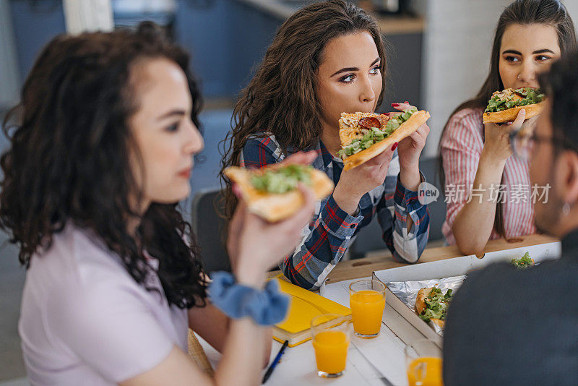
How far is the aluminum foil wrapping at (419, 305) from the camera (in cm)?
149.9
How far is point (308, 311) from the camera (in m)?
1.418
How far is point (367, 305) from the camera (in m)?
1.339
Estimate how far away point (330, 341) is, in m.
1.189
